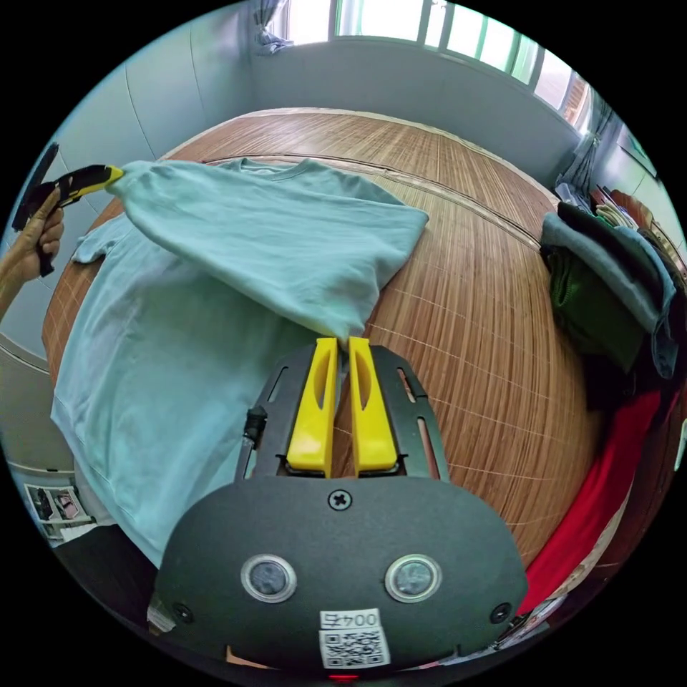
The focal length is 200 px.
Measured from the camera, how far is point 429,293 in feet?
0.742

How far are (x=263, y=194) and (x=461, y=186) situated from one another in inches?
16.51

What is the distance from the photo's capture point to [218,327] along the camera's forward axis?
196 mm

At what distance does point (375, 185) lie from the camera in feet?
0.831

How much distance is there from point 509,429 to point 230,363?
0.330m

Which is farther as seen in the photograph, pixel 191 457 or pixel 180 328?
pixel 180 328

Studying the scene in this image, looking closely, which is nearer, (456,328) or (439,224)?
(456,328)

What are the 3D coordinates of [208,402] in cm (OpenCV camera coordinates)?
(-13.9, 5.4, 17.3)

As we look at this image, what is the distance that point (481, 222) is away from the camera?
27.8 centimetres

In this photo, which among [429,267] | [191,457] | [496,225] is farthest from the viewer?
[496,225]

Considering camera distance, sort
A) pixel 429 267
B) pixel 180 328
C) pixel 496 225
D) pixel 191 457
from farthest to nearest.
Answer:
1. pixel 496 225
2. pixel 429 267
3. pixel 180 328
4. pixel 191 457

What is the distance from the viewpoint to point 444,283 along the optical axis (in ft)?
0.760

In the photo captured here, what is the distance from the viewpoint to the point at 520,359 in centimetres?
20.8

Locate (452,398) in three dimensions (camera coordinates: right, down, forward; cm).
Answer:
(11.6, 5.2, 19.1)

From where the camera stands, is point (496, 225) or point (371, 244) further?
point (496, 225)

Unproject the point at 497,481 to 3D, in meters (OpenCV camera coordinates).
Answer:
(0.182, 0.157, 0.163)

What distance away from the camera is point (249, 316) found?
0.661 feet

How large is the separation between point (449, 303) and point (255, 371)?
23.4 cm

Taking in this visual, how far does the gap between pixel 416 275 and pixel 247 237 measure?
219 millimetres

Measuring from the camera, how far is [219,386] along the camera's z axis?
179 mm

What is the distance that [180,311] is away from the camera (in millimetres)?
195

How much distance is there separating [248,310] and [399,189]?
0.334 m

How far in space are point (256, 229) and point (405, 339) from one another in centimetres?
23.5
